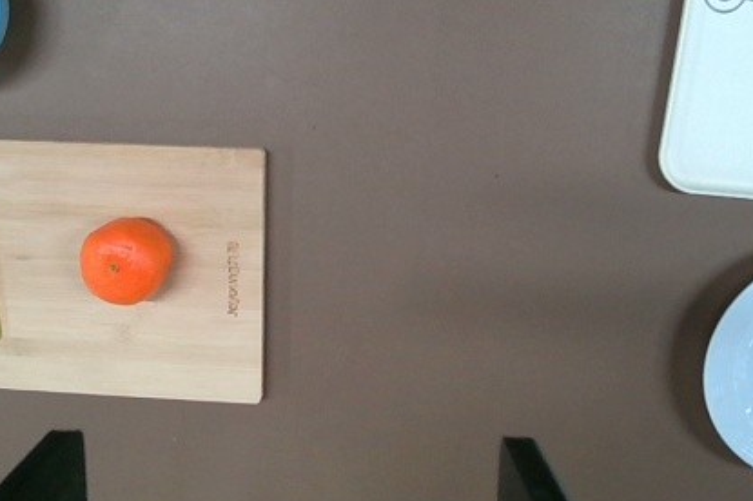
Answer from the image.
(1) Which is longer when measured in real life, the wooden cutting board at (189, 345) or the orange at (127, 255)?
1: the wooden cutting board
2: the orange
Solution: 1
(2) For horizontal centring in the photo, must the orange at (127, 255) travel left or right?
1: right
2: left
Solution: 1
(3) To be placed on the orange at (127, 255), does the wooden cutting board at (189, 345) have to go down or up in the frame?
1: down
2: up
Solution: 2
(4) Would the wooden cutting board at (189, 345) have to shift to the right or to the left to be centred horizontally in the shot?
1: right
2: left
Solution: 1
